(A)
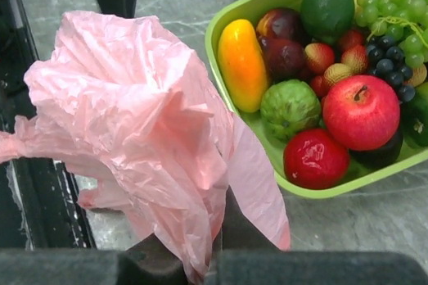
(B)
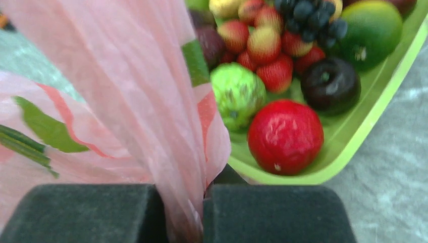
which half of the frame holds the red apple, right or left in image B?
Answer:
right
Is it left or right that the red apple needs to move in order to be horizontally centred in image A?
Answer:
left
